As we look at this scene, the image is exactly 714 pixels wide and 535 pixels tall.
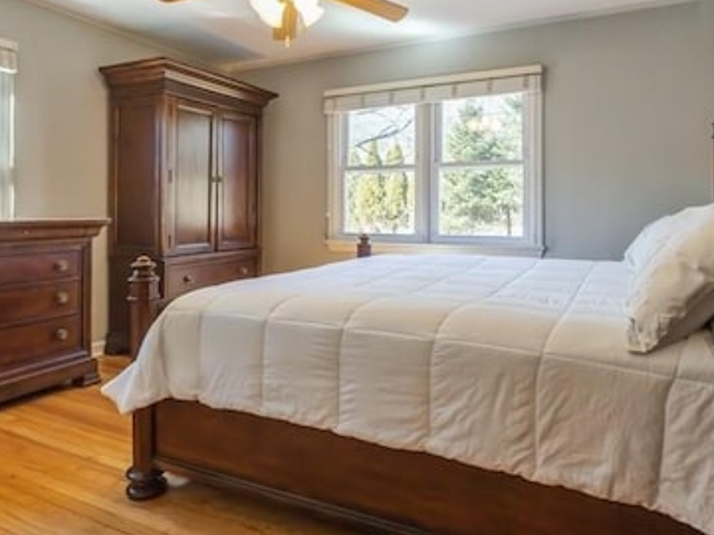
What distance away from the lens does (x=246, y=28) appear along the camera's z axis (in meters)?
3.86

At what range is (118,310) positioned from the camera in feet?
13.0

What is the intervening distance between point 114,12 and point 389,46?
2.02m

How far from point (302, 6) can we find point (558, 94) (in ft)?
7.07

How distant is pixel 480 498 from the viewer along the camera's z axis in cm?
151

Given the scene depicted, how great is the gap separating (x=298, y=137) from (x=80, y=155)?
1.72m

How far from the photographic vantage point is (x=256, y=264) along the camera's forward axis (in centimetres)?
481

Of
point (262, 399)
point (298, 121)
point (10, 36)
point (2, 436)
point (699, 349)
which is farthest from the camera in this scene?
point (298, 121)

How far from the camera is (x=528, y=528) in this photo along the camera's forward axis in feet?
4.80

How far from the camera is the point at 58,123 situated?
11.6 ft

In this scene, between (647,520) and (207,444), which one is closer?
(647,520)

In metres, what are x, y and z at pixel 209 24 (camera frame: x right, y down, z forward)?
(-1.08, -1.78, 3.80)

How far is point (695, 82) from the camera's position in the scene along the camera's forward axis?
3307 millimetres

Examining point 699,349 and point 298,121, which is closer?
point 699,349

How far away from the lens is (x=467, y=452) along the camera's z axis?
1.45 metres

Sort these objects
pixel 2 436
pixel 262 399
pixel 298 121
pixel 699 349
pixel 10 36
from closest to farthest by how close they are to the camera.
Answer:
pixel 699 349 < pixel 262 399 < pixel 2 436 < pixel 10 36 < pixel 298 121

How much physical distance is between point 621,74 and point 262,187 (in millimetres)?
2968

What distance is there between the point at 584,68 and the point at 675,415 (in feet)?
9.81

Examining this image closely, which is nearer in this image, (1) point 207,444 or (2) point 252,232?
(1) point 207,444

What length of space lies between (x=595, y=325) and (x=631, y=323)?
9 cm

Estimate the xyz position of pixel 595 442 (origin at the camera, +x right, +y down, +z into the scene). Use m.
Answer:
(0.56, 0.40, 1.32)

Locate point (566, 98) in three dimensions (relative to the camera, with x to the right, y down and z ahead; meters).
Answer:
(1.44, -1.18, 3.64)

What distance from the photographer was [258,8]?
7.56 feet
